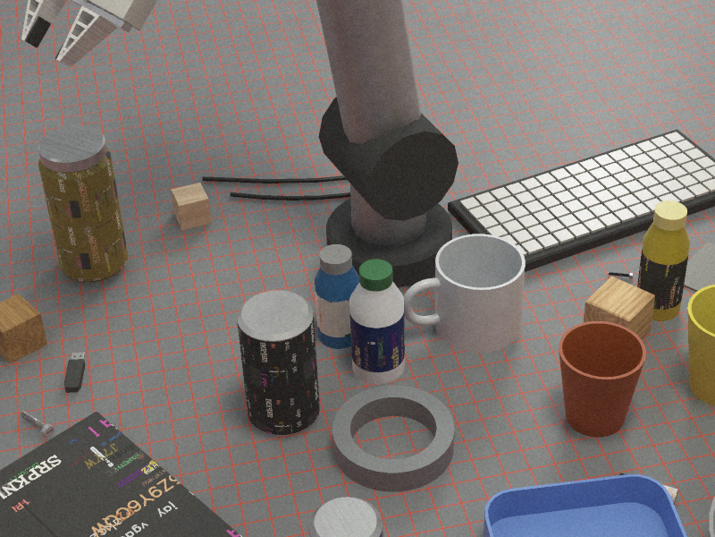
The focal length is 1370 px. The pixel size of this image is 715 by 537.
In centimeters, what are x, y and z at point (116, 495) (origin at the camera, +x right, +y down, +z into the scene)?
(-20.3, 19.1, 115.9)

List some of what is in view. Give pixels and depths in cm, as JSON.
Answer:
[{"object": "jar", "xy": [82, 202], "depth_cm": 134.7}]

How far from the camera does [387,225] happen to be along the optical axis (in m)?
1.374

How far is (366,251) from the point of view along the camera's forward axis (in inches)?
54.51

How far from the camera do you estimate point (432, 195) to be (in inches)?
53.15

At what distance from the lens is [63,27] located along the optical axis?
1839 millimetres

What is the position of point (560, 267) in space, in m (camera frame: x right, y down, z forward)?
(0.209, -0.001, 1.412)

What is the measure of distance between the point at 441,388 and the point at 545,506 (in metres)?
0.174

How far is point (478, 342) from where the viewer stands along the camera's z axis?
1307mm

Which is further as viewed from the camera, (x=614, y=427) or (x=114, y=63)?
(x=114, y=63)

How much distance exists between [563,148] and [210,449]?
592mm

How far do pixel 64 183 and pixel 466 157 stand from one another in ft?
1.563

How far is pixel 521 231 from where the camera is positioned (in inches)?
56.41

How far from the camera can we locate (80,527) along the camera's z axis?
113.3cm

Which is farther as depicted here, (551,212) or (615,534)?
(551,212)

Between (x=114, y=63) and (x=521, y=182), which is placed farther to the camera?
(x=114, y=63)

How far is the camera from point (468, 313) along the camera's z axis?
1287 mm

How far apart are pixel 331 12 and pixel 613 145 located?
0.487 m
